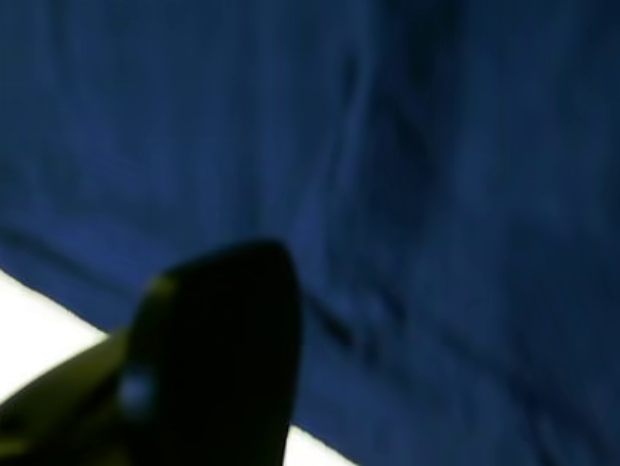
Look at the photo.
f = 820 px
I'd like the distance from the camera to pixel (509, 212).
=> around 14.8 centimetres
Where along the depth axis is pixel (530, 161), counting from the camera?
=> around 14.3 centimetres
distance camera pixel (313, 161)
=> around 18.7 centimetres
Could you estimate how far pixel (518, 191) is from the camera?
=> around 14.6 centimetres
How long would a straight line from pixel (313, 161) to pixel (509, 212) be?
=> around 5.4 centimetres
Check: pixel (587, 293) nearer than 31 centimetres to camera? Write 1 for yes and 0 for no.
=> 1
